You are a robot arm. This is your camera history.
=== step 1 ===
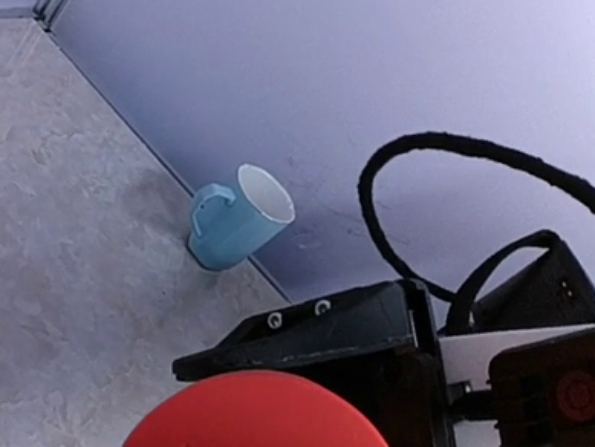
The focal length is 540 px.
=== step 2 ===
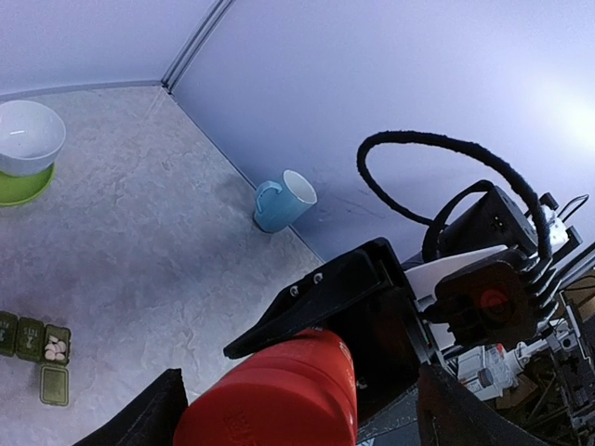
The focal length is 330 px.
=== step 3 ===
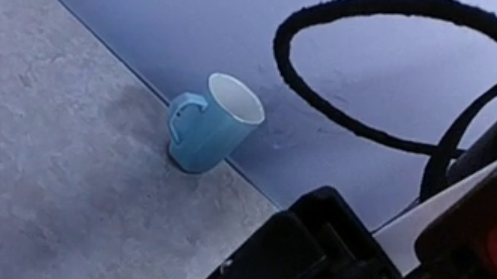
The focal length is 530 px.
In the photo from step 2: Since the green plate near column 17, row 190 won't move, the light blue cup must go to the left in the image to meet it.
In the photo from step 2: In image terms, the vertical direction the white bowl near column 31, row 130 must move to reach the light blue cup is down.
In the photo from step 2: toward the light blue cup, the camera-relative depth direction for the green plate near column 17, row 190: farther
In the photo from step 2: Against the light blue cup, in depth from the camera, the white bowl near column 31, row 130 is closer.
